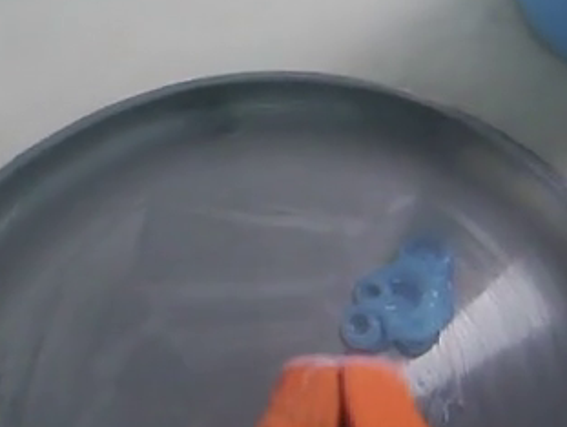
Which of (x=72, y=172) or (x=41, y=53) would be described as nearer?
(x=72, y=172)

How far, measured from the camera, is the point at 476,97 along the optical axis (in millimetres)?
314

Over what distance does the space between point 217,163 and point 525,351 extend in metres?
0.12

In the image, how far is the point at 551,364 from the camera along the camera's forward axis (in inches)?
11.11

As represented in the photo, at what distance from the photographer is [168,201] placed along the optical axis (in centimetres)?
30.5

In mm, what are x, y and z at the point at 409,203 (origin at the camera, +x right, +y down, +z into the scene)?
(43, -3, 301)

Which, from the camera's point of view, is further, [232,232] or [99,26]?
[99,26]

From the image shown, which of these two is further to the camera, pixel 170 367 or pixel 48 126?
pixel 48 126

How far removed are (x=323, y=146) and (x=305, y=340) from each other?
0.07 meters

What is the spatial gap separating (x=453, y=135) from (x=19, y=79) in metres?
0.15

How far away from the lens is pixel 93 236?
0.30m

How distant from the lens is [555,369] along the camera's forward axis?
0.924ft

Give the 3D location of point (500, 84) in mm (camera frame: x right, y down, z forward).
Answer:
(77, -46, 314)

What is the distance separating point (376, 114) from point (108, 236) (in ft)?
0.33

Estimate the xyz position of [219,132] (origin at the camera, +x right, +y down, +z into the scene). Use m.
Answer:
(-0.022, -0.028, 0.307)

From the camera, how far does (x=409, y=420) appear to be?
100 millimetres

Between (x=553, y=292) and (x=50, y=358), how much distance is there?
0.535 ft

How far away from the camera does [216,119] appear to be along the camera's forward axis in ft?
1.00

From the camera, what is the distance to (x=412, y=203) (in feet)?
0.99

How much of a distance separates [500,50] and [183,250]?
5.25 inches

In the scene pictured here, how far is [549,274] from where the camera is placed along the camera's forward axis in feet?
0.95
